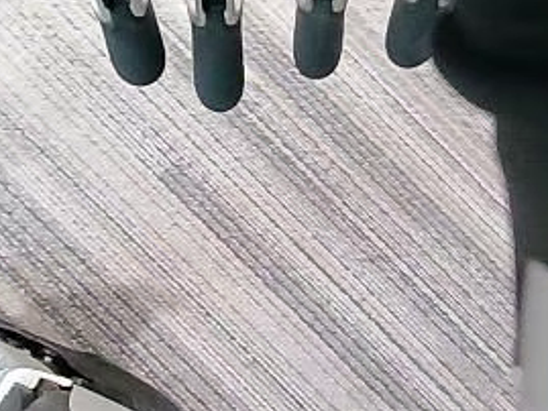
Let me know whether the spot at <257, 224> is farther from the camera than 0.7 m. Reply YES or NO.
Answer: NO.
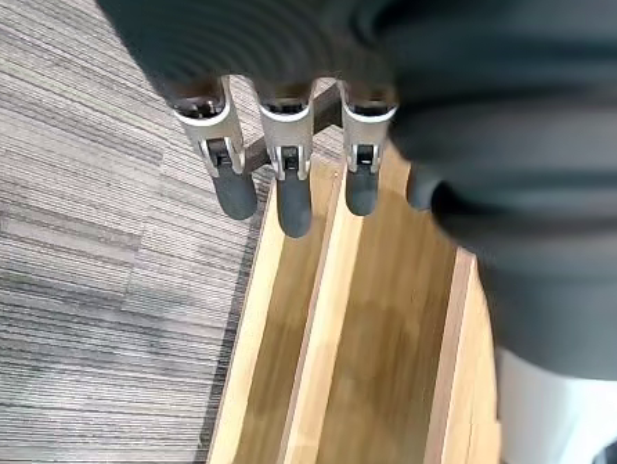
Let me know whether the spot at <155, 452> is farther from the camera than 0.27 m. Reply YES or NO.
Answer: YES.
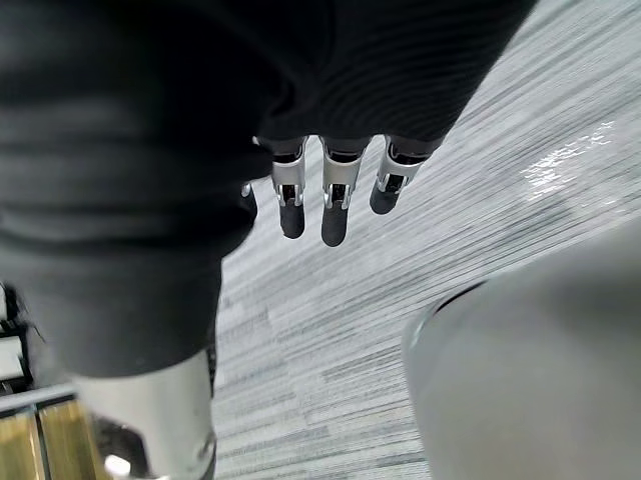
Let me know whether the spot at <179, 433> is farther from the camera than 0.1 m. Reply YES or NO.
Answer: NO.
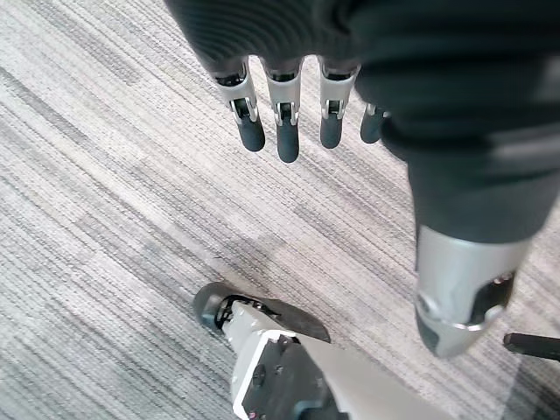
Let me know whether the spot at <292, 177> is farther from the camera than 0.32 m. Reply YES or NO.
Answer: YES.
